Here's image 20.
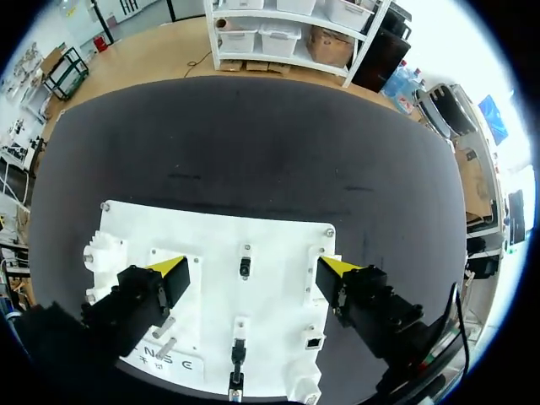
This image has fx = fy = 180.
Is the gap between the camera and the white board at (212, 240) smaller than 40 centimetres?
yes
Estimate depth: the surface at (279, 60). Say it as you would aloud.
one hundred two centimetres
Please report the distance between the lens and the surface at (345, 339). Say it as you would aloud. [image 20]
sixteen centimetres
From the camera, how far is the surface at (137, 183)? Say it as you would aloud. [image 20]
nineteen centimetres
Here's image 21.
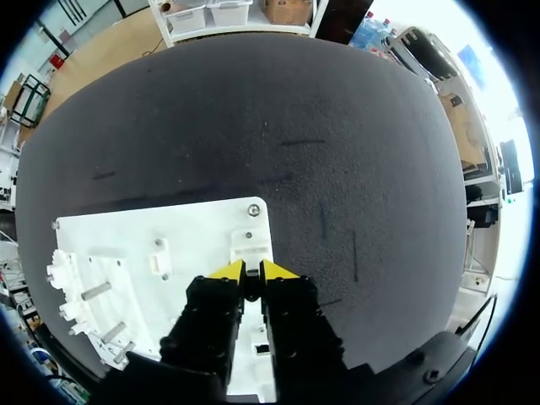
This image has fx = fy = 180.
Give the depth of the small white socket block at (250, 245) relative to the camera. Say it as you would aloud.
twelve centimetres
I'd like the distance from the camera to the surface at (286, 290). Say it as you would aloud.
eight centimetres
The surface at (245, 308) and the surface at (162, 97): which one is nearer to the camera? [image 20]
the surface at (245, 308)
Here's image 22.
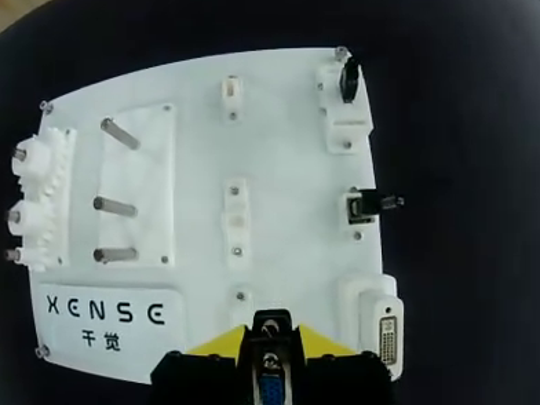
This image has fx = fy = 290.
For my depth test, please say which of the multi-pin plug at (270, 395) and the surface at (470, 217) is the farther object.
the surface at (470, 217)
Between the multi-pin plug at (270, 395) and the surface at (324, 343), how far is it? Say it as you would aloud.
three centimetres
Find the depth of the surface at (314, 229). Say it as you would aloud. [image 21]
fifteen centimetres
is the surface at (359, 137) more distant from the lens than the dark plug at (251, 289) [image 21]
yes
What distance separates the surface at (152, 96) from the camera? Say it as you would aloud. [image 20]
twenty-three centimetres
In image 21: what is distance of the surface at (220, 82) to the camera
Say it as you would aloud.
sixteen centimetres
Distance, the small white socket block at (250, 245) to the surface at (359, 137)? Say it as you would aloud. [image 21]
sixteen centimetres
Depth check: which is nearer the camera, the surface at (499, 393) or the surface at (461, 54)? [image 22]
the surface at (499, 393)
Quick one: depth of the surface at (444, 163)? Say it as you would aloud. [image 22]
twenty centimetres
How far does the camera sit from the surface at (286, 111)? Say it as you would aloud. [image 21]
sixteen centimetres
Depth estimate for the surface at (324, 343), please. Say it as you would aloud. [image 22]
nine centimetres
